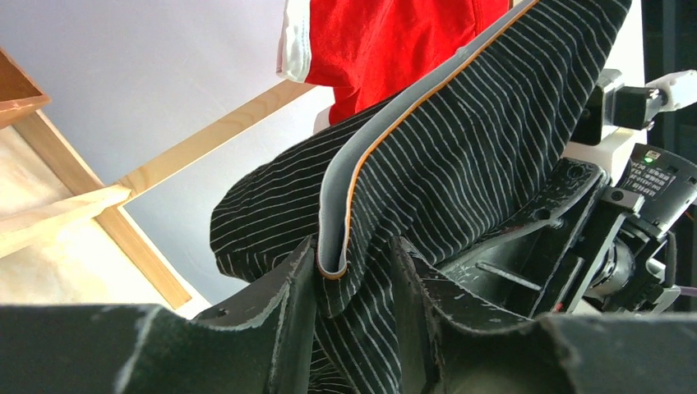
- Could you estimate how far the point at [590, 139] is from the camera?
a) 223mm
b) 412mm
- a
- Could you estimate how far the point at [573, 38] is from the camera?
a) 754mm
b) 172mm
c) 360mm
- b
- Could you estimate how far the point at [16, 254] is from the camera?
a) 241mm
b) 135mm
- a
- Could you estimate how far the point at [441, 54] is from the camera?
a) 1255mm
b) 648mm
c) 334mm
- c
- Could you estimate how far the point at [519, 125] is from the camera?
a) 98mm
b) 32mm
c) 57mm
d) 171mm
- d
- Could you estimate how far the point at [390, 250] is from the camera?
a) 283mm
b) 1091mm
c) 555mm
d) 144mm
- d
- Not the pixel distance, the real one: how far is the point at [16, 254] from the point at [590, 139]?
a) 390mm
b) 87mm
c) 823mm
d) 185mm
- a
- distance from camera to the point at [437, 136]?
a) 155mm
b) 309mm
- a
